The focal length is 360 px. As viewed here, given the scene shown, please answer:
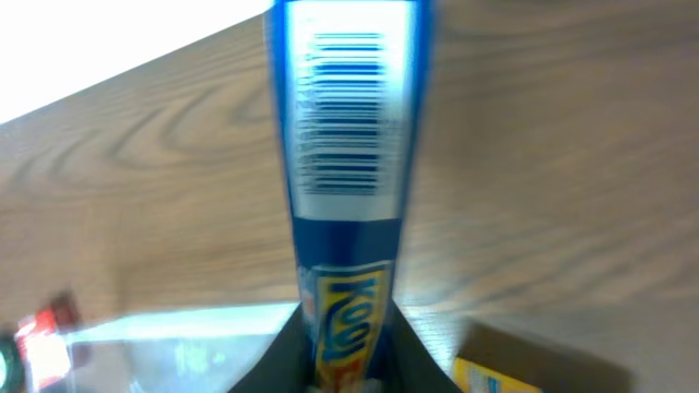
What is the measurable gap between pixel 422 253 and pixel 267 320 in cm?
18.7

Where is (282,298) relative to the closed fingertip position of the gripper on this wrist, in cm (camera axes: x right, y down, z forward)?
(-6.9, 7.7, 28.8)

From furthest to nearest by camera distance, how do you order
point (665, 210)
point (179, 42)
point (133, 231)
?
1. point (133, 231)
2. point (179, 42)
3. point (665, 210)

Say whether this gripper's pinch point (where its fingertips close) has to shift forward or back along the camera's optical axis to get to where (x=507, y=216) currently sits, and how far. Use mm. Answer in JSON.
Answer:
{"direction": "forward", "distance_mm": 217}

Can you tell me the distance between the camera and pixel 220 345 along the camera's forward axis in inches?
16.11

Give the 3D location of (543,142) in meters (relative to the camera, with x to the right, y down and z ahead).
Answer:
(0.169, -0.045, 0.303)

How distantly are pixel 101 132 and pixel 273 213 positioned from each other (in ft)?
0.926

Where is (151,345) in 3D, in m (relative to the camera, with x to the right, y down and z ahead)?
(-0.246, 0.190, 0.443)

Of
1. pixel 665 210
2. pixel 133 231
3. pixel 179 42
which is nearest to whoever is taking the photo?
pixel 665 210

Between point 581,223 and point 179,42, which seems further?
point 179,42

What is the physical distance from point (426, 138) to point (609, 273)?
189mm

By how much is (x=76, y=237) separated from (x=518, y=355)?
1.831 ft

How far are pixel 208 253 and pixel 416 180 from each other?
0.255 m

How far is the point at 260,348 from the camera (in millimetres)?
391

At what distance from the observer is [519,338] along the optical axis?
30.8 cm

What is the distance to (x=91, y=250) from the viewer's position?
1.563 feet

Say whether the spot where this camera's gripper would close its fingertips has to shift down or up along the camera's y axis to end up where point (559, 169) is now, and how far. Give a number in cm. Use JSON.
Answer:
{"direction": "up", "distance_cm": 5.6}

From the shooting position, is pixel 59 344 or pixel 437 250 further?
pixel 59 344

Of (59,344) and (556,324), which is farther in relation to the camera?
(59,344)

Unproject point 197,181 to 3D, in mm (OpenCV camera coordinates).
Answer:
(-177, -16, 419)

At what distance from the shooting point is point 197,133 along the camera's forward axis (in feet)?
1.376

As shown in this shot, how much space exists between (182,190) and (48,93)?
24.4 centimetres

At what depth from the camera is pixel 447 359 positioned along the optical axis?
1.075 ft

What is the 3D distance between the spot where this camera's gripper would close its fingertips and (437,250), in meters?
0.252

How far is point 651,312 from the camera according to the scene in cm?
27.8

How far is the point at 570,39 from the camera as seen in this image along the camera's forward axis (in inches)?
11.65

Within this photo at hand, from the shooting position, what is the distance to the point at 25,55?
0.385 metres
